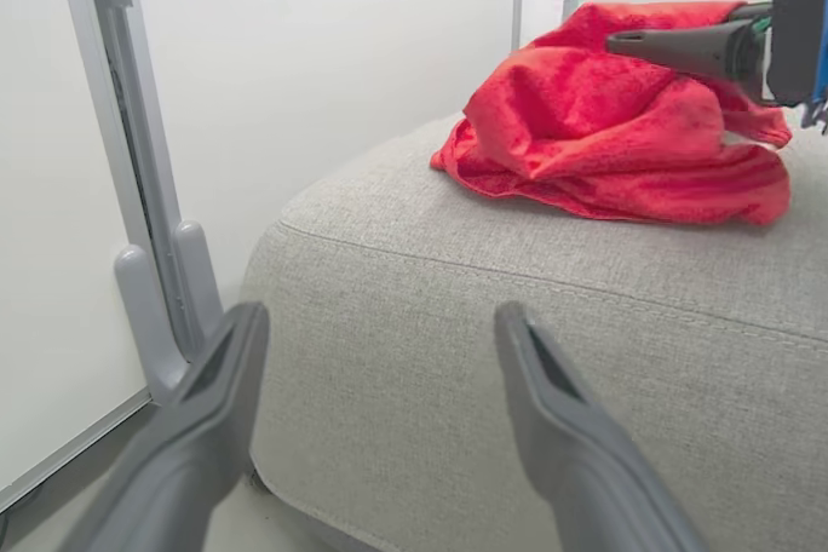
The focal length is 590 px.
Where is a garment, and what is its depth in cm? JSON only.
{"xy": [590, 133], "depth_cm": 34.0}
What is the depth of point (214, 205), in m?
0.711
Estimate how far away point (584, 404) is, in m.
0.078
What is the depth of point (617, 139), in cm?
30.9
